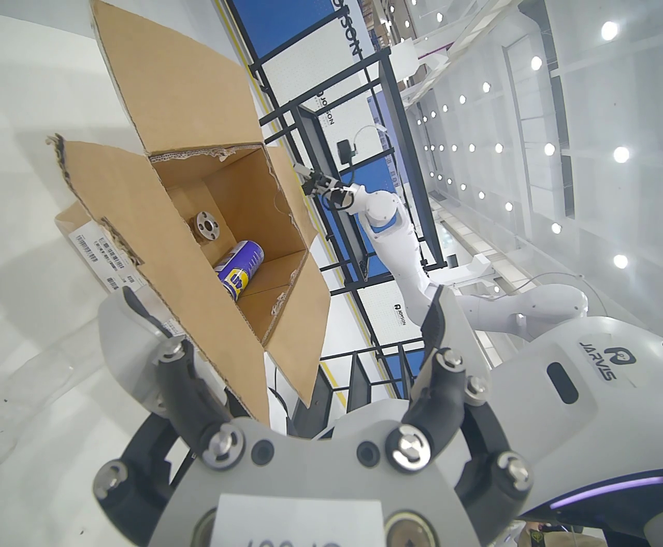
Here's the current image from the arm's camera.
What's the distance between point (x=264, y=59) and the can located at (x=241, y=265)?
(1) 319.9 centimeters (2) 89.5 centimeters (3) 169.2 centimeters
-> 1
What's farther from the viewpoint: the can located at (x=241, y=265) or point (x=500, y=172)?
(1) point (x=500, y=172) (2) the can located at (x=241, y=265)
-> 1
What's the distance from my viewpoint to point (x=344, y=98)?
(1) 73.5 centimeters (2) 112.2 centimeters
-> 2
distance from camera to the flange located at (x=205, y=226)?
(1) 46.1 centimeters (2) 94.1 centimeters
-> 1
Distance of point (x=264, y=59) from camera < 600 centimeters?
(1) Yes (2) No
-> 1
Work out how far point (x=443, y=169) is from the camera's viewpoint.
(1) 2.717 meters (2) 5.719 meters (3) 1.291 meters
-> 2
